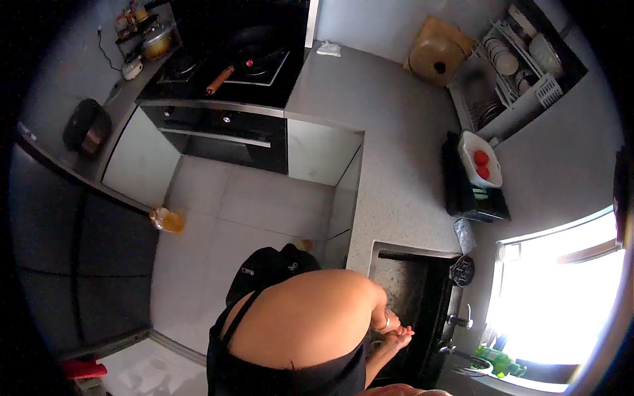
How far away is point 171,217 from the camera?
105.9cm

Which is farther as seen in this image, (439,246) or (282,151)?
(282,151)

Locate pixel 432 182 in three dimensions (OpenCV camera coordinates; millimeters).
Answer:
(434, -59, 696)

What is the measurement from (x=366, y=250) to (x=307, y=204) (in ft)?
2.857

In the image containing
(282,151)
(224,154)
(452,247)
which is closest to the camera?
(452,247)

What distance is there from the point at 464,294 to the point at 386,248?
0.426m

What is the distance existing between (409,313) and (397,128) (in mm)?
808

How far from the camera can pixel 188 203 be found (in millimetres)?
1301

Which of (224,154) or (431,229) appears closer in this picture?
(431,229)

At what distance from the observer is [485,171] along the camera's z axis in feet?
1.963

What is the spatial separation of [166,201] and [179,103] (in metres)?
0.883

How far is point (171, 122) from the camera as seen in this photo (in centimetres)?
76.3

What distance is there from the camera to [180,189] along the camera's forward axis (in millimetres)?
1261

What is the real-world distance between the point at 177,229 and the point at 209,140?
0.655 metres

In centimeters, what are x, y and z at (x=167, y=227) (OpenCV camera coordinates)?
(-100.6, 19.2, 106.2)

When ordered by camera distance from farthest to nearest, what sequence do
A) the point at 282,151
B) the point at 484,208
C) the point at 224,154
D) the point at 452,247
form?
the point at 224,154, the point at 282,151, the point at 452,247, the point at 484,208

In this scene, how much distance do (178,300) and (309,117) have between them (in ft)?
4.562

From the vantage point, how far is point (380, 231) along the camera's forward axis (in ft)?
2.072

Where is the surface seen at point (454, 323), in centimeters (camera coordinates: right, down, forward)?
(52.5, 48.6, 54.5)

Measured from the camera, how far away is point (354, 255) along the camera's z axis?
1.975 feet

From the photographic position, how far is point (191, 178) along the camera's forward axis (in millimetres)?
1299

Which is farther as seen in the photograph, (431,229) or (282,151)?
(282,151)

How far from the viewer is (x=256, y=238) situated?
136.3 cm
